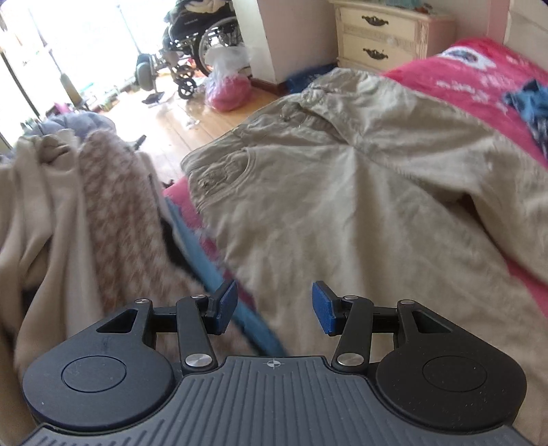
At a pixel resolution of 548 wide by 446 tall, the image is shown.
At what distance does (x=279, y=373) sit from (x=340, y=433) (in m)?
0.023

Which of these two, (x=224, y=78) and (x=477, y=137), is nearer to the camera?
(x=477, y=137)

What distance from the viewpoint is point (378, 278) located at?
0.229 metres

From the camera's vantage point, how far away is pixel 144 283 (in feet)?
0.503

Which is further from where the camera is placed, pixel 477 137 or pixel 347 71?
pixel 347 71

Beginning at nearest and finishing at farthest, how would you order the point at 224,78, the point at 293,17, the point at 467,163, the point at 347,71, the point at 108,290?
1. the point at 108,290
2. the point at 467,163
3. the point at 347,71
4. the point at 293,17
5. the point at 224,78

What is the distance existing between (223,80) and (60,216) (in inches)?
53.80

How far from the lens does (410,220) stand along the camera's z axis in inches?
10.21

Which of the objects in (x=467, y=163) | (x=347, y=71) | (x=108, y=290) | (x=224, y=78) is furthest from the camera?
(x=224, y=78)

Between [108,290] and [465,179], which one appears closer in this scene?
[108,290]

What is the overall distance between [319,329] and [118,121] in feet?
7.127

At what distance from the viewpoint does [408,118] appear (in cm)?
31.4

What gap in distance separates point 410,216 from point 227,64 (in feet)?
4.482

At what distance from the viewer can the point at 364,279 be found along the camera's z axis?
8.86 inches

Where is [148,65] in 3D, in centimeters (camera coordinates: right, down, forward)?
(-82.7, -102.6, 126.2)

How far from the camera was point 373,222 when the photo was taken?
10.27 inches

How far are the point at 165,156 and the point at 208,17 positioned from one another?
0.871 m

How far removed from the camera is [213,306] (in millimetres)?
98

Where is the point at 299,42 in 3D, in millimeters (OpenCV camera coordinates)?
(121, -990, 1132)

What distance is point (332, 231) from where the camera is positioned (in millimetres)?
261

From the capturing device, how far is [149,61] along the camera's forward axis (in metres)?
1.257

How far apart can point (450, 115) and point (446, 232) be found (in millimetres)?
212

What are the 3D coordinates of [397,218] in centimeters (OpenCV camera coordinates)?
(13.4, -0.7, 26.4)
